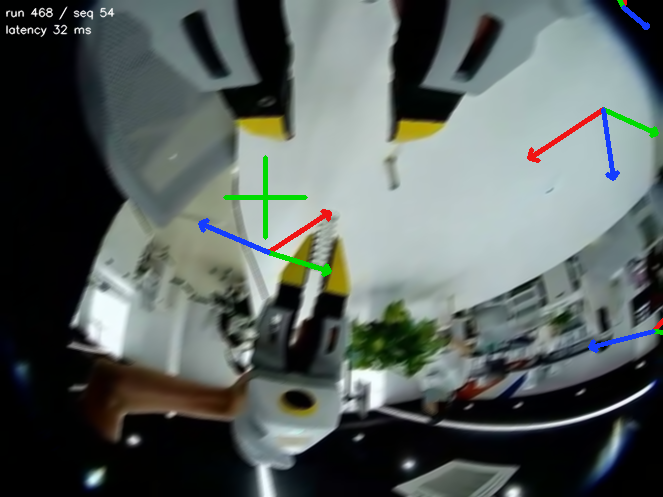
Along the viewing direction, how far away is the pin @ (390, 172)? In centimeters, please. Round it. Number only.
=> 29
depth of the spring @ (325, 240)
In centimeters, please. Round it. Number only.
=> 19
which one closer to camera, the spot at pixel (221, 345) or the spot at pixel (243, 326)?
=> spot at pixel (243, 326)
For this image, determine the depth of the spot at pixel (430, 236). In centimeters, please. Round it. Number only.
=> 48
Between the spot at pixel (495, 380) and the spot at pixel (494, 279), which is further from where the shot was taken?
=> spot at pixel (495, 380)
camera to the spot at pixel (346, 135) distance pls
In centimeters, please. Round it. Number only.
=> 28
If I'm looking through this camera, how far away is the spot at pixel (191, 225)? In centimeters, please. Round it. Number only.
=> 190
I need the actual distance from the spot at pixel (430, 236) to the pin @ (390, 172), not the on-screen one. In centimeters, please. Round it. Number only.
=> 25
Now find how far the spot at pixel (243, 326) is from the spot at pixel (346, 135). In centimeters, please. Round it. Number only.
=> 316
